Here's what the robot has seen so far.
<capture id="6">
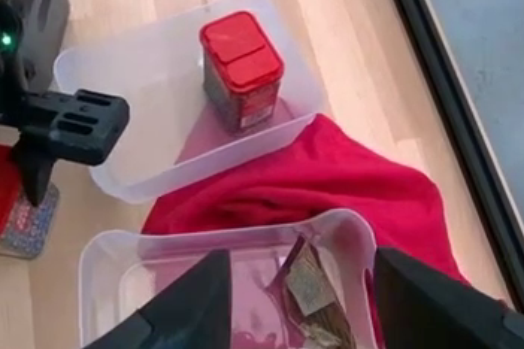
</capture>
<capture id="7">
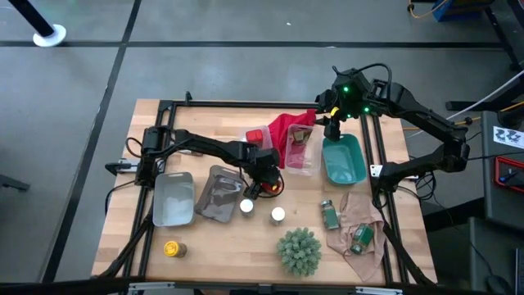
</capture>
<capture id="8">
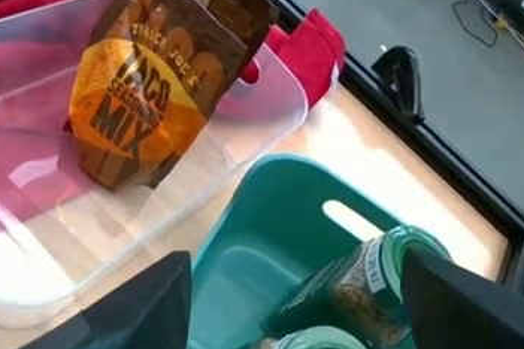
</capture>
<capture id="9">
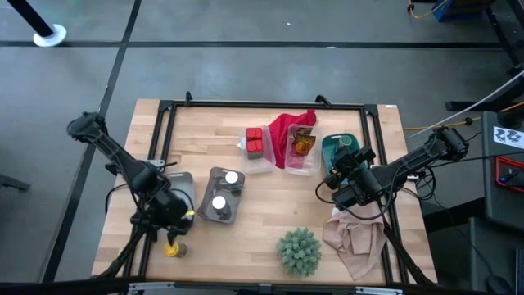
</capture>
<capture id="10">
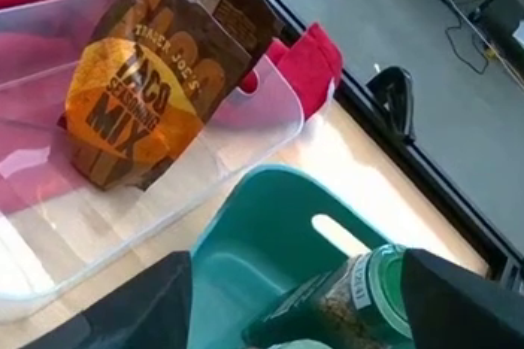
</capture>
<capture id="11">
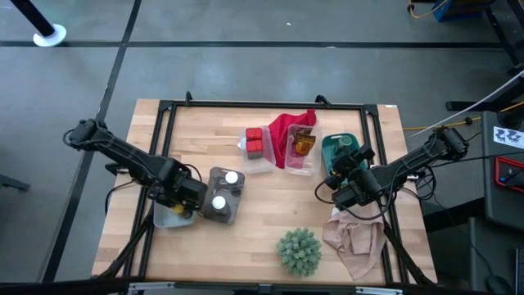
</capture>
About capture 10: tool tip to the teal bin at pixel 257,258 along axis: 7.0 inches.
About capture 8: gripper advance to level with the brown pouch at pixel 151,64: 5.7 inches.
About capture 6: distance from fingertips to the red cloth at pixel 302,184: 10.4 inches.
